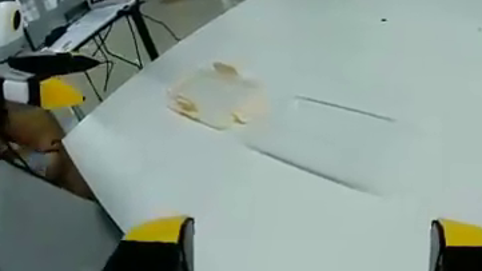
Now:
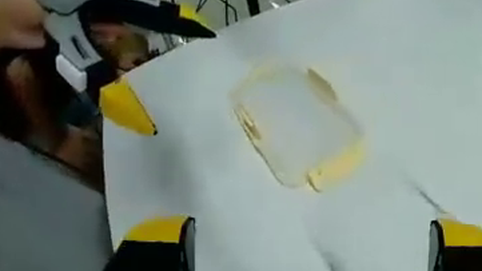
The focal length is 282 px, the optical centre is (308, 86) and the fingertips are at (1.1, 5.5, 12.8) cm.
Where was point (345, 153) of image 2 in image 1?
[256, 98]
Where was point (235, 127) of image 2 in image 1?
[175, 114]
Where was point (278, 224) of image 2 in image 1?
[225, 149]
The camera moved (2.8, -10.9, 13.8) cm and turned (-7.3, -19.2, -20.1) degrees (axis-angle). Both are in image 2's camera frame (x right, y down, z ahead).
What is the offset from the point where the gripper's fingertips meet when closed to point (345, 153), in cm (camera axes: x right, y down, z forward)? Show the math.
Same point in image 1: (256, 98)
Lens distortion: small
Corrected for the turn = (256, 98) rotated by (7.3, 19.2, 20.1) degrees = (355, 60)
Disparity in y = 60 - 153 = -93 px
Pixels from centre = 60 - 86 = -26 px
Depth = (focal length * move down - pixels from centre * move ahead) / disparity = (282 * (-10.9) - (-26) * 13.8) / (-93) = (-3073.8 - (-358.8)) / (-93) = -2715 / (-93) = 29.2 cm
Right of the camera ≈ 3.9 cm
Down from the camera ≈ 7.1 cm
Offset = (right, down, depth) - fingertips = (3.9, 7.1, 29.2) - (1.1, 5.5, 12.8) = (2.8, 1.6, 16.4) cm
Between the fingers? no
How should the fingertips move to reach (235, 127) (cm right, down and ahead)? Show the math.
Same point in image 1: (175, 114)
Lens distortion: large, but it mostly cancels out here
Corrected for the turn = (175, 114) rotated by (7.3, 19.2, 20.1) degrees = (281, 50)
Disparity in y = 50 - 127 = -77 px
Pixels from centre = 50 - 86 = -36 px
Depth = (focal length * move down - pixels from centre * move ahead) / disparity = (282 * (-10.9) - (-36) * 13.8) / (-77) = (-3073.8 - (-496.8)) / (-77) = -2577 / (-77) = 33.5 cm
Right of the camera ≈ -8.9 cm
Down from the camera ≈ 5.0 cm
Offset = (right, down, depth) - fingertips = (-8.9, 5.0, 33.5) - (1.1, 5.5, 12.8) = (-10.0, -0.5, 20.7) cm
Between the fingers? no
